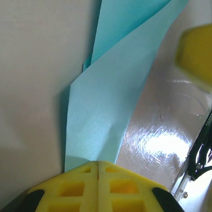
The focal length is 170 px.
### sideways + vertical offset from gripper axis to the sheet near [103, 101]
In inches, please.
Correction is 0.1 inches to the right and 1.4 inches up.

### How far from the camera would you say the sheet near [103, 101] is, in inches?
That's 3.5 inches.

